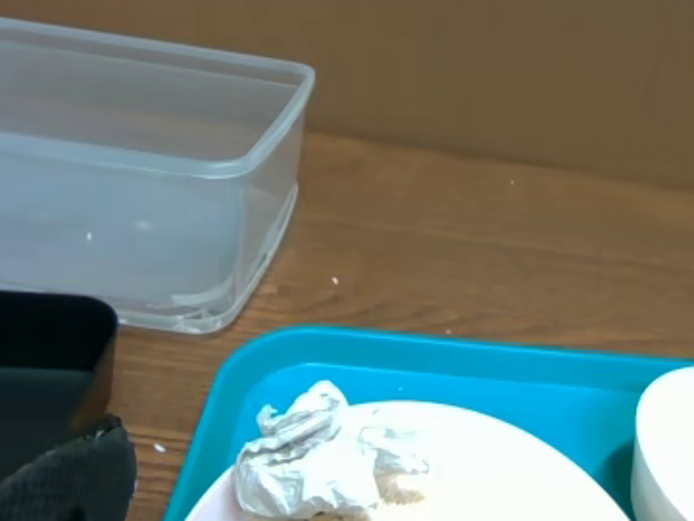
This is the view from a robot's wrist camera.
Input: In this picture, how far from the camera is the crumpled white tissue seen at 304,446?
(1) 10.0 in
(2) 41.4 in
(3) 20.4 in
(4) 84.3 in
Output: 1
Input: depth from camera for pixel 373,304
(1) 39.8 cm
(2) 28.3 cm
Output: 1
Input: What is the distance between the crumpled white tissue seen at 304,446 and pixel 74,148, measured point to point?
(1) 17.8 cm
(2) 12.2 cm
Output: 1
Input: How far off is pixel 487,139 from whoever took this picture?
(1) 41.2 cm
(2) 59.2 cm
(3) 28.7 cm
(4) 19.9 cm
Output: 2
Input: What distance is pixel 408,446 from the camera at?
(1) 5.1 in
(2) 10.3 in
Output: 2
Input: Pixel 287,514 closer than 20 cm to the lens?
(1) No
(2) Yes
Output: 1
